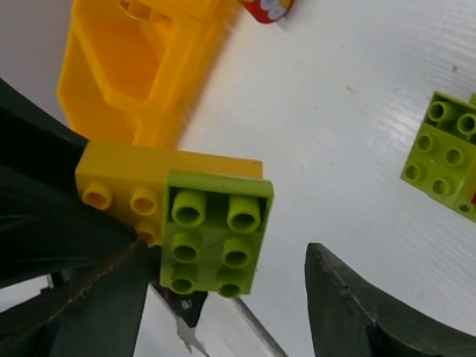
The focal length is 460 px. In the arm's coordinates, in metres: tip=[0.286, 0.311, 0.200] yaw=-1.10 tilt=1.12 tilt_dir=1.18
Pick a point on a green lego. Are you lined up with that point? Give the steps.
Green lego: at (215, 234)
Going straight down, the gripper lands at: (475, 207)
Error right in the image ~ 0.006 m (as if seen from straight overhead; perspective puts the point's pixel left of the landing spot)
Error up in the image ~ 0.008 m (as if seen from straight overhead; perspective puts the point's pixel below the landing spot)
Image right, in the arm's axes = (cos(yaw), sin(yaw)) = (cos(-1.10), sin(-1.10)) = (0.454, -0.891)
Image up, in the arm's axes = (-sin(yaw), cos(yaw)) = (0.891, 0.454)
Move = error right * image right + error up * image up = 0.006 * (0.454, -0.891) + 0.008 * (0.891, 0.454) = (0.010, -0.002) m
New position = tip + move = (0.286, 0.311) + (0.010, -0.002) = (0.296, 0.309) m
Distance to move = sqrt(0.010**2 + (-0.002)**2) = 0.010 m
Lined up (within 0.02 m)? 0.010 < 0.02, so yes
